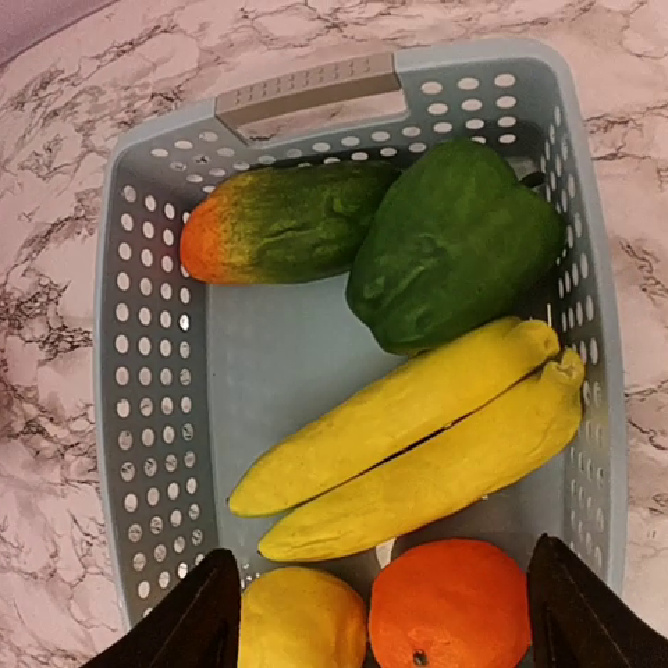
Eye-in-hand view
In the horizontal range covered by the green-and-orange fruit located at [288, 223] and the bananas, is the green-and-orange fruit located at [288, 223] at the right or left end?
Answer:
left
Viewing this photo the right way up, on which side of the green pepper located at [455, 258] does the green-and-orange fruit located at [288, 223] appear: left or right?
Answer:
left
If the image were rotated 180 degrees, which side of the green pepper located at [455, 258] would the lemon be on, right or left?
Answer:
right
In image terms, which way, right or left, should the gripper shift to go from the lemon over to the bananas?
Answer:
right
